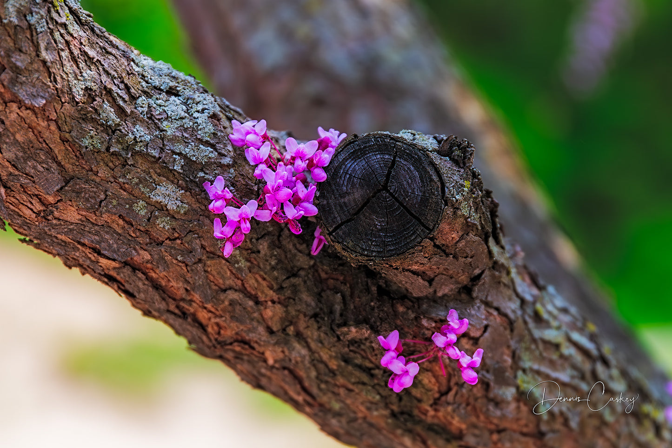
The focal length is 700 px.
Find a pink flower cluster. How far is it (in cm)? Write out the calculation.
Location: (277, 185)
Opposite edges: (215, 237), (333, 129)
Apparent span = √((333 − 215)² + (237 − 129)²) = 160 px
Actual span ≈ 5.5 cm
Distance = focal length × actual span ÷ apparent span = 700 × 5.5 ÷ 160 = 24.1 cm
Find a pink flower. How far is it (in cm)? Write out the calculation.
Location: (246, 214)
Opposite edges: (226, 216), (270, 213)
Apparent span = √((270 − 226)² + (216 − 213)²) = 44 px
Actual span ≈ 1.5 cm
Distance = focal length × actual span ÷ apparent span = 700 × 1.5 ÷ 44 = 23.9 cm
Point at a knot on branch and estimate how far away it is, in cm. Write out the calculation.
Location: (380, 196)
Opposite edges: (350, 252), (410, 142)
Apparent span = √((410 − 350)² + (252 − 142)²) = 125 px
Actual span ≈ 4.2 cm
Distance = focal length × actual span ÷ apparent span = 700 × 4.2 ÷ 125 = 23.5 cm
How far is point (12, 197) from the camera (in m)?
0.236
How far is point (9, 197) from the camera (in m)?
0.236
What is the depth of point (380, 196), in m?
0.235
